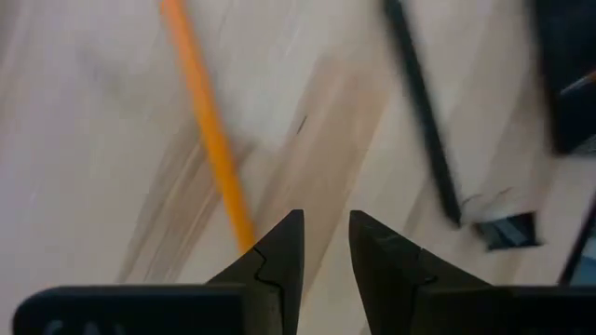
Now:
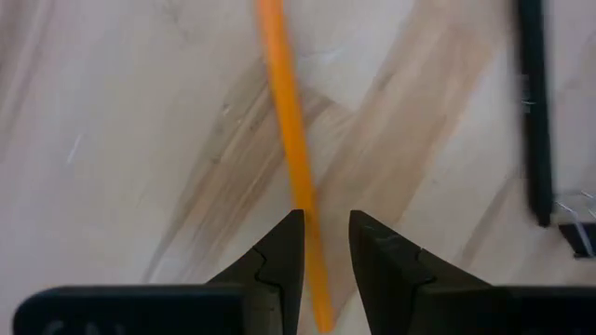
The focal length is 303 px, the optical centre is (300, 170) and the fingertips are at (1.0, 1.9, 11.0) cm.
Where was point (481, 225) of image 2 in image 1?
[405, 232]
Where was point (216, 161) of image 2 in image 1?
[161, 206]
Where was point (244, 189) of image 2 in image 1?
[187, 229]
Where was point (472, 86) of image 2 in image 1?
[376, 120]
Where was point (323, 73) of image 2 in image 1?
[245, 125]
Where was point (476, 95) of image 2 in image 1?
[380, 127]
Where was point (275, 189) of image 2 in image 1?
[215, 225]
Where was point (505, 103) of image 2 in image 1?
[405, 132]
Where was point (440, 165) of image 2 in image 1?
[361, 185]
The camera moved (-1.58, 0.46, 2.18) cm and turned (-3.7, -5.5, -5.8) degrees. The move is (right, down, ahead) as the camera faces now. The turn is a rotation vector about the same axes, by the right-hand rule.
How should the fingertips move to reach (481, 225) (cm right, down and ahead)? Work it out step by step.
In image 1: (405, 232)
Lens distortion: small
Without the rotation = (405, 232) rotated by (3.7, 5.5, 5.8) degrees = (431, 226)
Disparity in x = 431 - 481 = -50 px
Pixels from centre = 431 - 300 = 131 px
Depth = (focal length * move right - pixels from centre * move ahead) / disparity = (303 * (-1.58) - 131 * 2.18) / (-50) = (-478.74 - 285.58) / (-50) = -764.32 / (-50) = 15.3 cm
Right of the camera ~ 9.3 cm
Down from the camera ~ 2.8 cm
Offset = (right, down, depth) - fingertips = (9.3, 2.8, 15.3) - (1.0, 1.9, 11.0) = (8.3, 0.9, 4.3) cm
Between the fingers? no
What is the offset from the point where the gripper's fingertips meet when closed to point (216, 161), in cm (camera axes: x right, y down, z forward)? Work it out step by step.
In image 1: (161, 206)
Lens distortion: small
Without the rotation = (161, 206) rotated by (3.7, 5.5, 5.8) degrees = (193, 173)
Disparity in x = 193 - 216 = -23 px
Pixels from centre = 193 - 300 = -107 px
Depth = (focal length * move right - pixels from centre * move ahead) / disparity = (303 * (-1.58) - (-107) * 2.18) / (-23) = (-478.74 - (-233.26)) / (-23) = -245.48 / (-23) = 10.7 cm
Right of the camera = (x - centre x) * depth / focal length = (216 - 300) * 10.7 / 303 = -3.0 cm
Down from the camera = (y - centre y) * depth / focal length = (161 - 170) * 10.7 / 303 = -0.3 cm
Offset = (right, down, depth) - fingertips = (-3.0, -0.3, 10.7) - (1.0, 1.9, 11.0) = (-4.0, -2.2, -0.3) cm
Between the fingers? no
